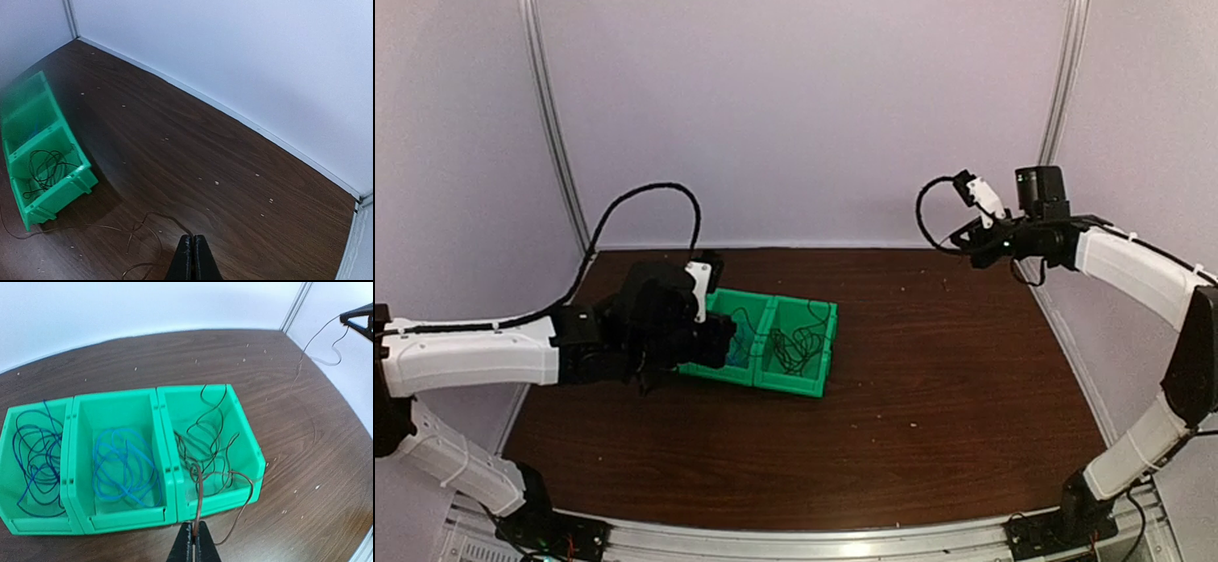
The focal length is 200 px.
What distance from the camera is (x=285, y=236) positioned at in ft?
1.010

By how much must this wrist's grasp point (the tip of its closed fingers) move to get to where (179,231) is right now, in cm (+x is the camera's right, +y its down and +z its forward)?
(-1.9, 10.1, 21.5)

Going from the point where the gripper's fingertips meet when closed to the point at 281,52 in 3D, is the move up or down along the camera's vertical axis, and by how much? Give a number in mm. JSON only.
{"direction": "up", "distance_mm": 212}

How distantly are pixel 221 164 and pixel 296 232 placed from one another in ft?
0.678

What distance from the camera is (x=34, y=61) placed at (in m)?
0.597

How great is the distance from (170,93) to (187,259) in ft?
1.488

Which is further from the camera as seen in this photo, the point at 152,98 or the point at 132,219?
the point at 152,98

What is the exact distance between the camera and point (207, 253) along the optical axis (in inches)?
2.88

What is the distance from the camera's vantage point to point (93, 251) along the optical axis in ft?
0.887

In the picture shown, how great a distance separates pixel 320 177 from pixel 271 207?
6.23 inches

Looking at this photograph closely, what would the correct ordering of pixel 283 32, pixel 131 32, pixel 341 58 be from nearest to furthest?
pixel 341 58 → pixel 283 32 → pixel 131 32

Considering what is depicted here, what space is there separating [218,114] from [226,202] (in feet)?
0.693

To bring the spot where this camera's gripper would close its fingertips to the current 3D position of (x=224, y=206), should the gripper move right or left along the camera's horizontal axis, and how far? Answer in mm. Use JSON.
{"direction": "right", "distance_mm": 62}

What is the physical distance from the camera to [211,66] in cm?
43.5

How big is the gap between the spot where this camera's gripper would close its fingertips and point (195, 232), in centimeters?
23.9

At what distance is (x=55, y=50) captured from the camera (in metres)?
0.609

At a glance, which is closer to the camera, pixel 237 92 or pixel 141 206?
pixel 141 206

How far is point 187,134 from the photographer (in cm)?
42.3

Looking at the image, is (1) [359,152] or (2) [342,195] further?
(2) [342,195]

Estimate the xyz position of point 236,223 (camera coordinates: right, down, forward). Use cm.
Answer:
(8.3, 14.8, 32.1)

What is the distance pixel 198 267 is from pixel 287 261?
0.325 metres

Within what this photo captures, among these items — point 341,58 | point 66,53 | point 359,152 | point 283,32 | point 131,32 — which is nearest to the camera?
point 341,58

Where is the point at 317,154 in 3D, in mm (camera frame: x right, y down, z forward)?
(299, 36, 395)

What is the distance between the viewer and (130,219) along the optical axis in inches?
12.27

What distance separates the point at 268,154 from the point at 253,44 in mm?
232

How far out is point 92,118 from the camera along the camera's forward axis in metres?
0.429

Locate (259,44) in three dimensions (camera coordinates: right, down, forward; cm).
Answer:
(13.3, -17.8, 32.9)
